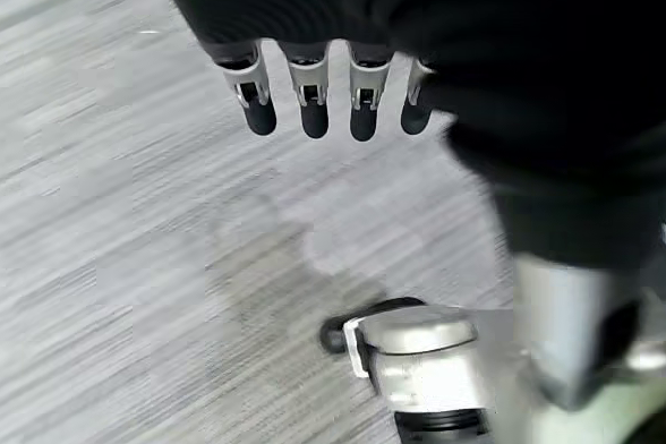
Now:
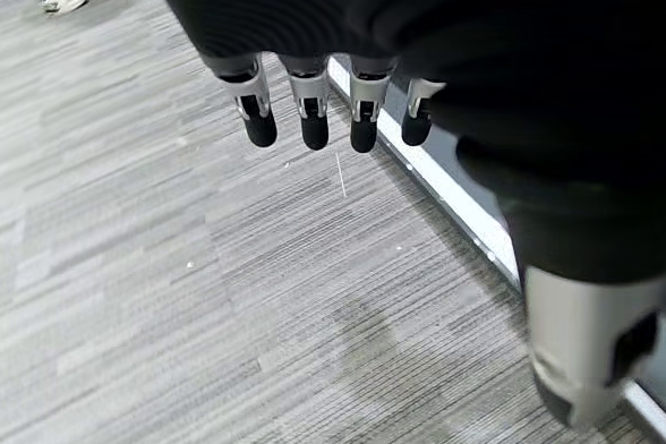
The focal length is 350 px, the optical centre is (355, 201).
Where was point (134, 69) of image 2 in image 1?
out of view
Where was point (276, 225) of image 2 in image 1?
hidden
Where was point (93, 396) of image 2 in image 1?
[73, 158]
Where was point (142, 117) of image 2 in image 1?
out of view
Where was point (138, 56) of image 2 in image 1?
out of view
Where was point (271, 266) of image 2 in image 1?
hidden
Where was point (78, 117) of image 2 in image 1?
out of view
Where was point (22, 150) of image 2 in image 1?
out of view
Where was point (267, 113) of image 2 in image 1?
on the gripper
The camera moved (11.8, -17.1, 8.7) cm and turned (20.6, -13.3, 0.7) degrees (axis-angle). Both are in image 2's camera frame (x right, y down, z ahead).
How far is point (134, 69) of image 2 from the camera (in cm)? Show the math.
Same point in image 1: out of view, so can't triangulate
Depth by eye ~ 139.3 cm
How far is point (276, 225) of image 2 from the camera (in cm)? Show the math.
Same point in image 1: hidden, so can't triangulate
Depth by eye ~ 79.6 cm
